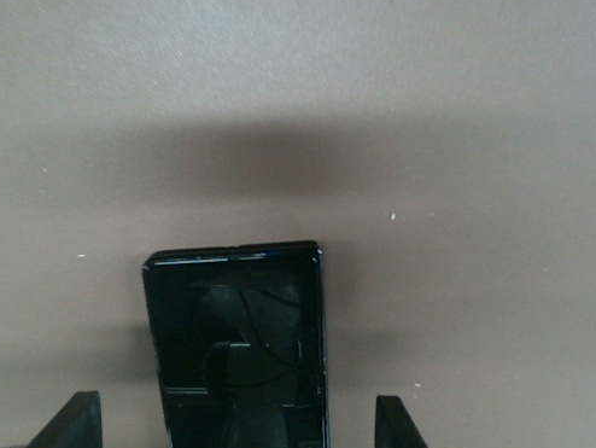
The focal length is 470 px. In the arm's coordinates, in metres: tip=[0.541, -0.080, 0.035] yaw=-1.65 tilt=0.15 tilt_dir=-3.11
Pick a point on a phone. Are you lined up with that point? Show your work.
Phone: pixel (237, 312)
Spot straight below the gripper: (244, 366)
Error right in the picture: about -0.003 m
Error up in the picture: about 0.024 m
Picture right, in the arm's axes = (cos(yaw), sin(yaw)) = (cos(-1.65), sin(-1.65)) = (-0.079, -0.997)
Picture up, in the arm's axes = (-sin(yaw), cos(yaw)) = (0.997, -0.079)
Move = error right * picture right + error up * picture up = -0.003 * (-0.079, -0.997) + 0.024 * (0.997, -0.079) = (0.024, 0.001) m
Goal = tip + move = (0.541, -0.080) + (0.024, 0.001) = (0.565, -0.079) m
Length of the move = sqrt(0.024^2 + 0.001^2) = 0.024 m
Lined up (within 0.02 m)? 0.024 >= 0.02, so no
